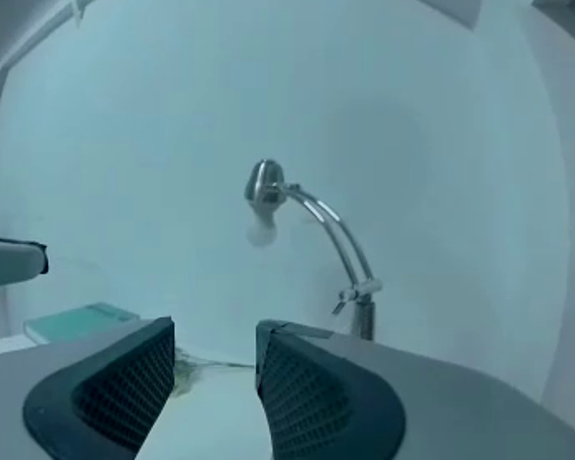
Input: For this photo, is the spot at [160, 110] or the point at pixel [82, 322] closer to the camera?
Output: point at pixel [82, 322]
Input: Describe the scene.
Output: A two-jawed gripper with dark, textured pads reaches toward a white surface against a pale wall. Beyond it stands a lamp with a silvery head on a curved double-rod arm. A flat green box-like or book-like item lies to the left.
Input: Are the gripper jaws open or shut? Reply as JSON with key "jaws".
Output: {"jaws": "open"}
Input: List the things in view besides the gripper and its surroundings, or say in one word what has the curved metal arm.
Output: Lamp
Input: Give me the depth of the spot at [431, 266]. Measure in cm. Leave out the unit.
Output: 45.6
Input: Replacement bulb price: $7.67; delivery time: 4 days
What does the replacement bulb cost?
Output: The replacement bulb costs $7.67.
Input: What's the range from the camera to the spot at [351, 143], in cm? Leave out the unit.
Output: 48.1
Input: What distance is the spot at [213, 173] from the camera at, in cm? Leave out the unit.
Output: 53.7
